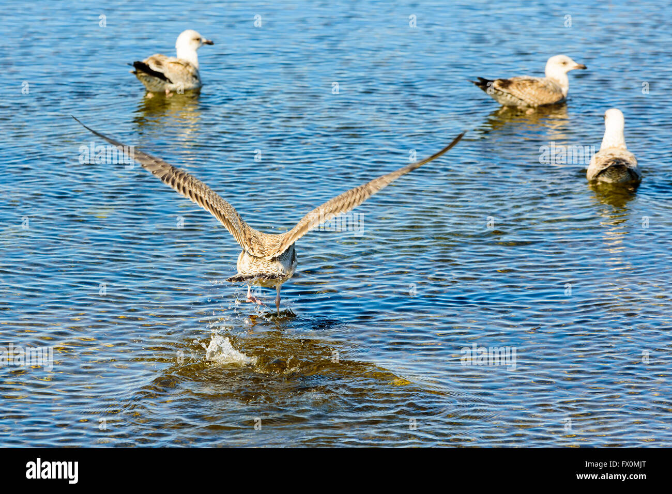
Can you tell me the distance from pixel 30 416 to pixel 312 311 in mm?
3281

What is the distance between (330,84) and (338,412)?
1082 cm

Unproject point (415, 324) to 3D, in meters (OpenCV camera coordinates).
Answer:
(0.84, 0.82, 8.86)

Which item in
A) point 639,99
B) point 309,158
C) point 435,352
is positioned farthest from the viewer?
point 639,99

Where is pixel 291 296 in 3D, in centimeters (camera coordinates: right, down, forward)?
(-51, 57, 965)

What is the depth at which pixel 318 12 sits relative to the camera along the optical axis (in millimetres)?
22219

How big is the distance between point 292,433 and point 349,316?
2.44 meters

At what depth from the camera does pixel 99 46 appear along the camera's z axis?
1944cm

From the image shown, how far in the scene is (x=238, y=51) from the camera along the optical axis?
63.7 ft

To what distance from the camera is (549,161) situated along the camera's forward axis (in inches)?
539

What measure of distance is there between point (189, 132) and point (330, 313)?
22.6 ft

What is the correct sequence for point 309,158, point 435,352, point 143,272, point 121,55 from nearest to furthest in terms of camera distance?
1. point 435,352
2. point 143,272
3. point 309,158
4. point 121,55

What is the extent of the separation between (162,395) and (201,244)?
3.67 meters

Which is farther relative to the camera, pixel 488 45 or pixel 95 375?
pixel 488 45

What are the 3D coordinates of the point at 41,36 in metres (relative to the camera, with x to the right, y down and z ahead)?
(-6.99, -5.01, 19.94)

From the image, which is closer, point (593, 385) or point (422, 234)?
point (593, 385)

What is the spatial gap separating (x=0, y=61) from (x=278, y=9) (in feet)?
24.8

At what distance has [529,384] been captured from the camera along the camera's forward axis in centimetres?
764

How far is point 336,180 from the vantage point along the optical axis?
1259cm

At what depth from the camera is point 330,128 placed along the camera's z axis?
14781 millimetres

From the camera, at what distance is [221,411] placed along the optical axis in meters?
7.14

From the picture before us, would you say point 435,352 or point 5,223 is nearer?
point 435,352

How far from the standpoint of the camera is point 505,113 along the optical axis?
16297mm
